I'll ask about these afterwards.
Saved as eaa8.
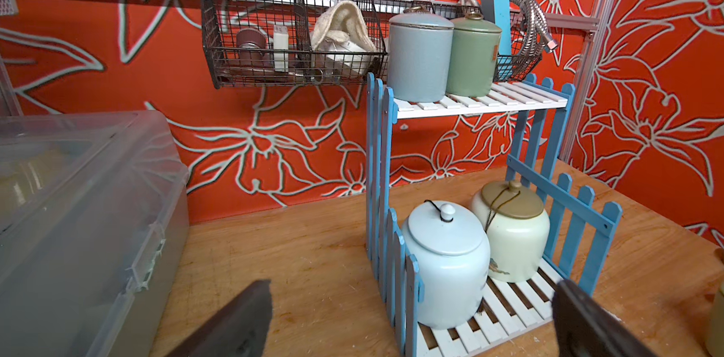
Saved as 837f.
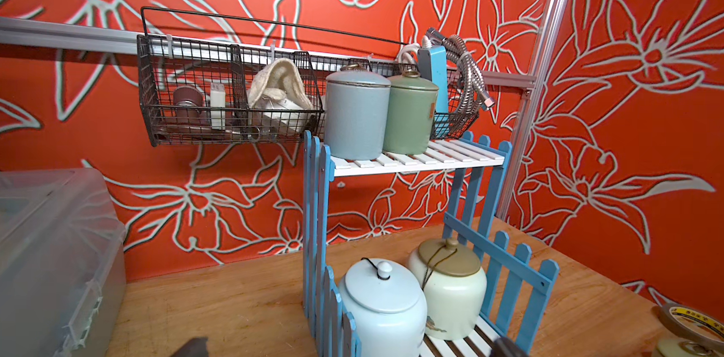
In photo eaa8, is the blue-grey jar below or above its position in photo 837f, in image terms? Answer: Above.
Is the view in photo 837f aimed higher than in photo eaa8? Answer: Yes.
